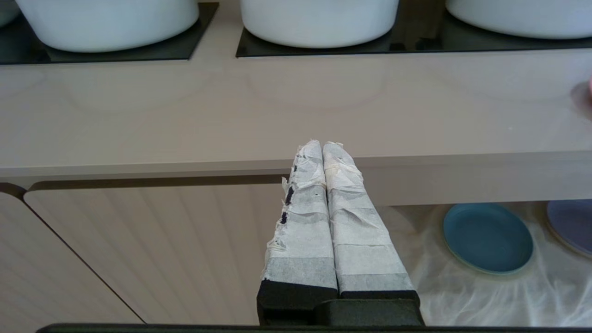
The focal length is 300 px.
the ribbed cabinet door at 138,250 depth estimate ... 44.1 centimeters
the purple plate at 573,226 depth value ... 73.5 centimeters
closer one (the blue plate at 488,238, the spot at pixel 402,59) ... The spot at pixel 402,59
